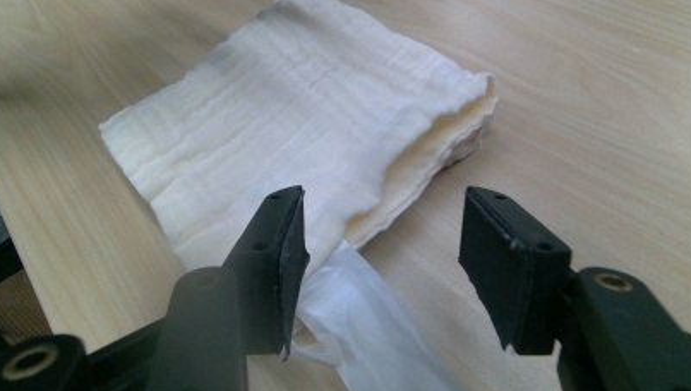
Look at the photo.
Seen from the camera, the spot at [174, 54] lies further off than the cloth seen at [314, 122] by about 2.3 inches.
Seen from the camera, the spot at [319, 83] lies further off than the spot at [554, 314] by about 4.5 inches.
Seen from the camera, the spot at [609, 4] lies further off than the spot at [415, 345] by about 2.7 inches.
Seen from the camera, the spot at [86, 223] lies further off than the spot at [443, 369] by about 2.2 inches.
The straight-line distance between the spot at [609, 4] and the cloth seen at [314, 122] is 6.8 inches.
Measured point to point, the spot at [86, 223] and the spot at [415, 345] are 6.4 inches apart.
